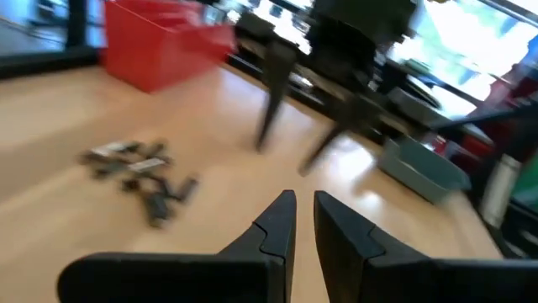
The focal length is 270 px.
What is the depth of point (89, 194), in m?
0.235
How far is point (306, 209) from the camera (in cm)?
34.1
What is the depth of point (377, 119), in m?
0.217
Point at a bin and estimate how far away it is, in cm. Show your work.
Pixel: (412, 172)
Edge pixels: (385, 145), (453, 190)
Apparent size = sqrt((453 - 385)^2 + (190 - 145)^2) = 82 px
True size ≈ 13.8 cm
Depth = focal length * true size / apparent size = 270 * 13.8 / 82 = 45.4 cm
